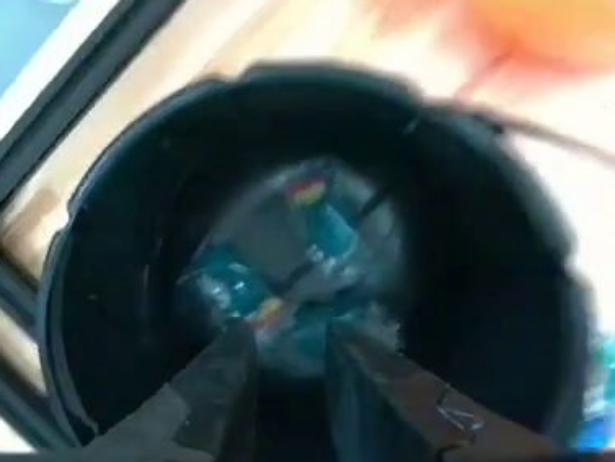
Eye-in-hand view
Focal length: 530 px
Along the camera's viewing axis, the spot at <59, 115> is 0.280 meters out.
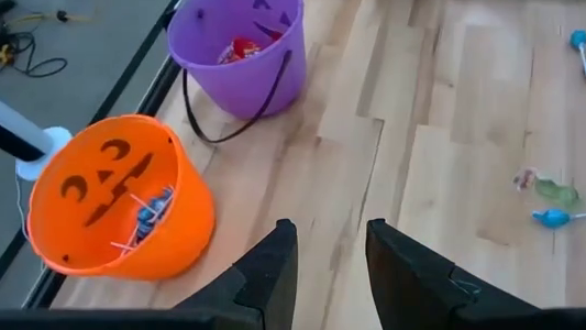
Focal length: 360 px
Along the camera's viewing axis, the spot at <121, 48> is 2.042 meters out.
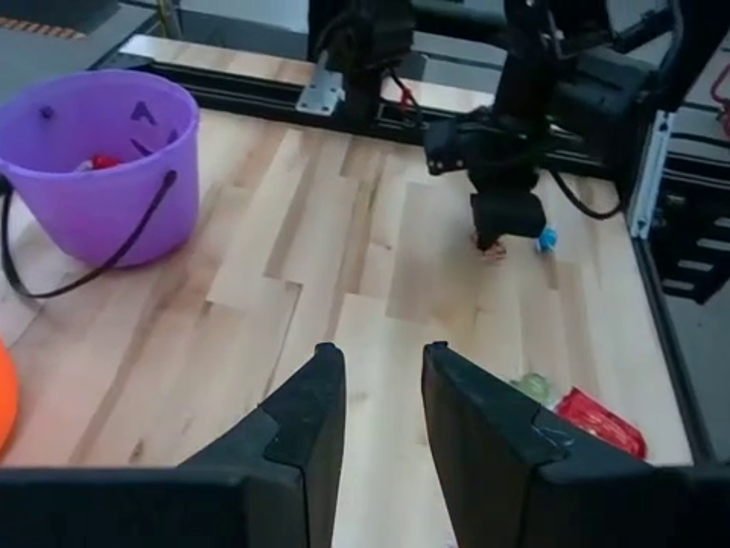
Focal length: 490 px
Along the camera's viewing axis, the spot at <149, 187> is 0.408 meters out.
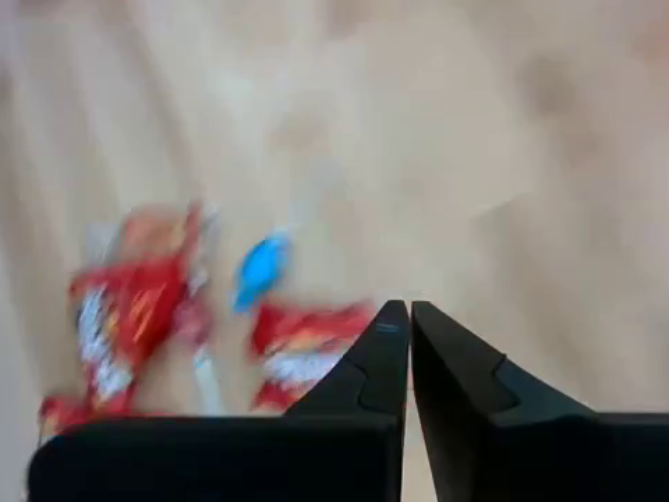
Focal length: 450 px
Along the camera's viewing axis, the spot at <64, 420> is 0.243 meters out.
